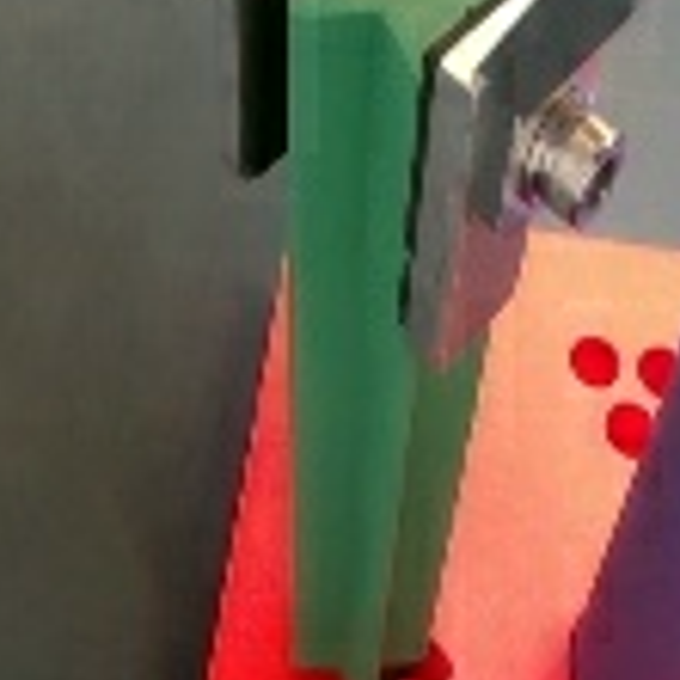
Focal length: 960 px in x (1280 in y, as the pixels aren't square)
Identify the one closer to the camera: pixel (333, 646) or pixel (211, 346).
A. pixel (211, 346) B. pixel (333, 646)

B.

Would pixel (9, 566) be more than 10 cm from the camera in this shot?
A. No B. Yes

B.

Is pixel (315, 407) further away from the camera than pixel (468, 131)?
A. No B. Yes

B.

